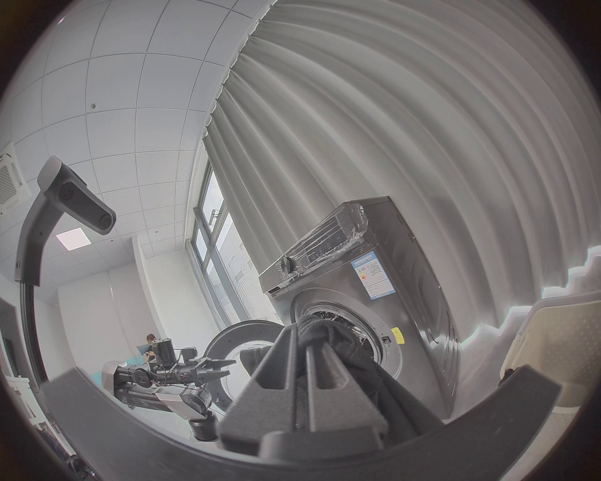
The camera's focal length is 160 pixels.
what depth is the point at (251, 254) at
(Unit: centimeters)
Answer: I'd estimate 149 cm.
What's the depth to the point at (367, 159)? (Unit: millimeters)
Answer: It's 666 mm away.
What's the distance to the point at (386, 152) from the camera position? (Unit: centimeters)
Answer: Its depth is about 65 cm.
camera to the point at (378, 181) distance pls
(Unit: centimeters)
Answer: Estimated at 66 cm.
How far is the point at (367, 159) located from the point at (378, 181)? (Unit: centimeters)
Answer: roughly 12 cm
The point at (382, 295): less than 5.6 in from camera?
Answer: no
